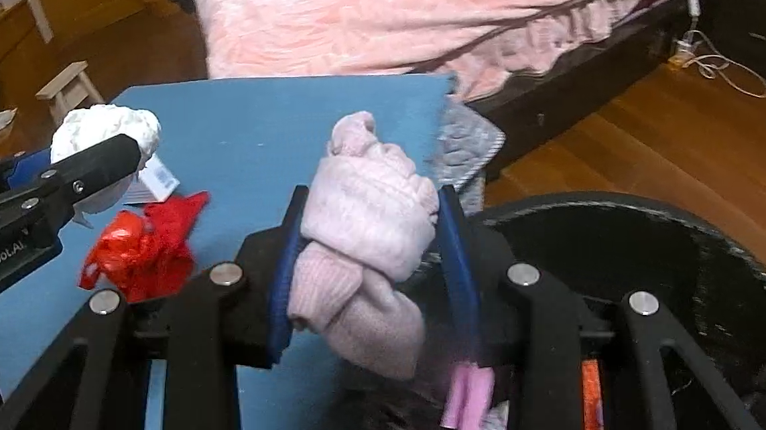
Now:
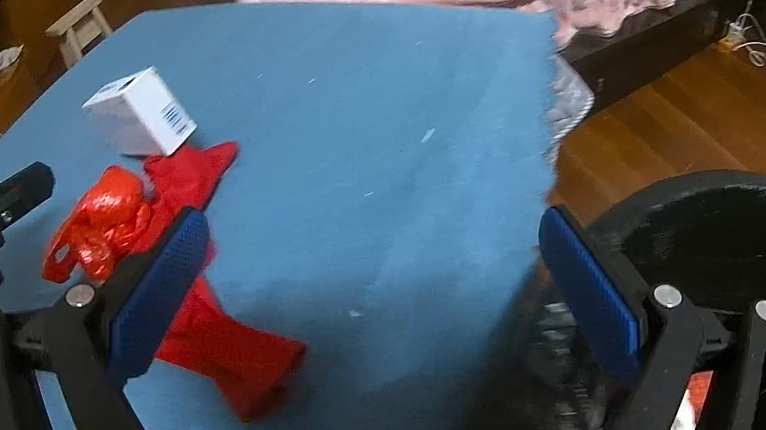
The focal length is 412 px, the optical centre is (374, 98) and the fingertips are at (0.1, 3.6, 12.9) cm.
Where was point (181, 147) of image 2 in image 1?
[169, 196]
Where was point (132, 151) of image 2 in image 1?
[134, 201]
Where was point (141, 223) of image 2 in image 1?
[144, 247]
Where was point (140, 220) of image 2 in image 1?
[144, 246]
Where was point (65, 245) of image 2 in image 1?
[93, 263]
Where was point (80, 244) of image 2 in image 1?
[104, 262]
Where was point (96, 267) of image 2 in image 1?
[118, 277]
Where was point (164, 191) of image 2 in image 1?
[159, 227]
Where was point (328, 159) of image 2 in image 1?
[270, 200]
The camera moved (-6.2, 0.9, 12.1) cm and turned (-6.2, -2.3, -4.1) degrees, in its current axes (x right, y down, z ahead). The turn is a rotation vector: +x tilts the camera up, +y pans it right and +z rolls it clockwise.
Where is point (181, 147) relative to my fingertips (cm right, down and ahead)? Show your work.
Match in image 1: (169, 196)
Lens distortion: too large to triangulate
Depth by eye ~ 26.7 cm
Right of the camera ~ -13.7 cm
Down from the camera ~ 3.4 cm
Offset = (right, down, depth) - fingertips = (-13.7, 3.4, 26.7) - (0.1, 3.6, 12.9) = (-13.8, -0.2, 13.8) cm
If I closed now, would that point be between the fingertips? no
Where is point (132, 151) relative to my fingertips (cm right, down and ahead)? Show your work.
Match in image 1: (134, 201)
Lens distortion: too large to triangulate
Depth by eye ~ 28.3 cm
Right of the camera ~ -19.2 cm
Down from the camera ~ 4.2 cm
Offset = (right, down, depth) - fingertips = (-19.2, 4.2, 28.3) - (0.1, 3.6, 12.9) = (-19.3, 0.6, 15.4) cm
If I closed now, would that point be between the fingertips? no
